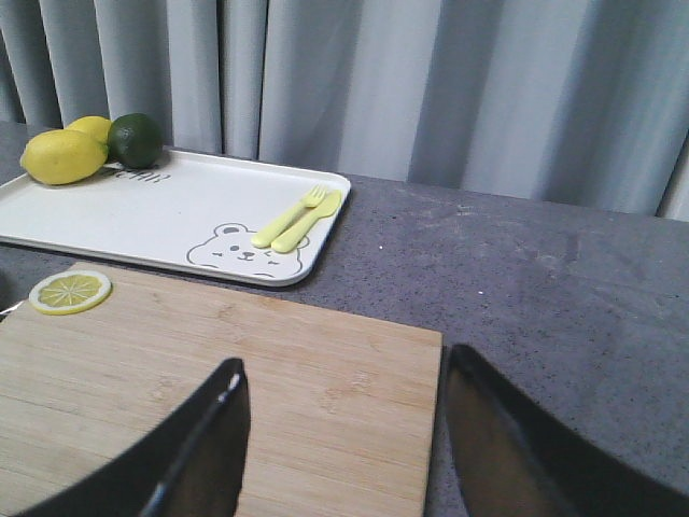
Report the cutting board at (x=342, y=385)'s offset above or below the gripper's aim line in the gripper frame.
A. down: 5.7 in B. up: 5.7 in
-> A
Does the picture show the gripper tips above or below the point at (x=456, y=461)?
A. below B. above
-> B
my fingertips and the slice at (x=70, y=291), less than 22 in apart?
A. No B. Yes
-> B
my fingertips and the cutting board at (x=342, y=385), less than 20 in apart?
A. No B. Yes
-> B
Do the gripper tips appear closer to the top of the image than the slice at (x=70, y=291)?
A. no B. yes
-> A
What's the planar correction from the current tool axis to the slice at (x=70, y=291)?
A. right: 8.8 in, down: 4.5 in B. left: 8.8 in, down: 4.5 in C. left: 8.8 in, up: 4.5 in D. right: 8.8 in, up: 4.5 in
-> B
